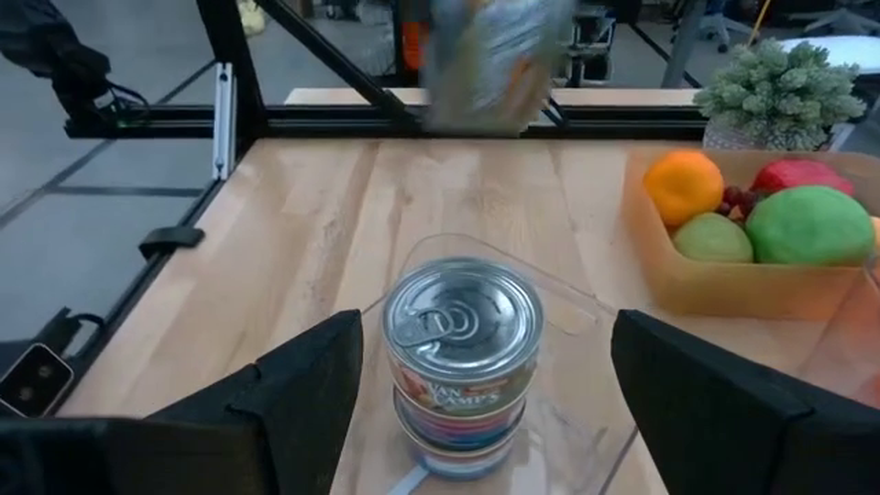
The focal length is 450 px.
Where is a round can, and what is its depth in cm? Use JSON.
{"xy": [462, 315], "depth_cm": 22.2}
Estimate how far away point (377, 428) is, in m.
0.309
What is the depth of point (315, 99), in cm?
74.1
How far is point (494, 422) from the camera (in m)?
0.224
